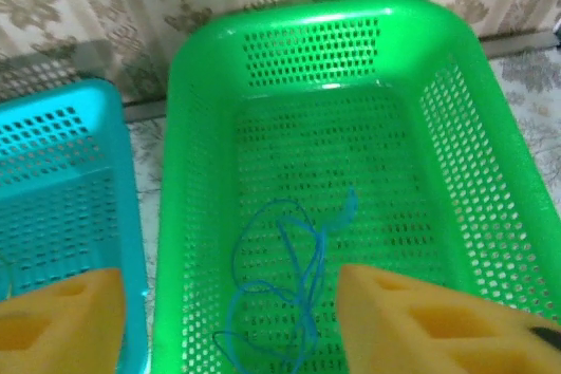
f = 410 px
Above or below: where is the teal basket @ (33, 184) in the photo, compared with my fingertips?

above

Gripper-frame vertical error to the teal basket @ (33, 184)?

down: 0.169 m

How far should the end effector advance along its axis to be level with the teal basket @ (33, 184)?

0.311 m

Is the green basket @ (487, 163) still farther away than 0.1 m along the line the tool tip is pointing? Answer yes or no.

yes

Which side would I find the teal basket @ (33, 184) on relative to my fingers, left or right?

left

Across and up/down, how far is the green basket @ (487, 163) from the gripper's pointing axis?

right: 0.200 m / down: 0.082 m

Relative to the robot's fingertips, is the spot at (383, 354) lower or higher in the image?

lower

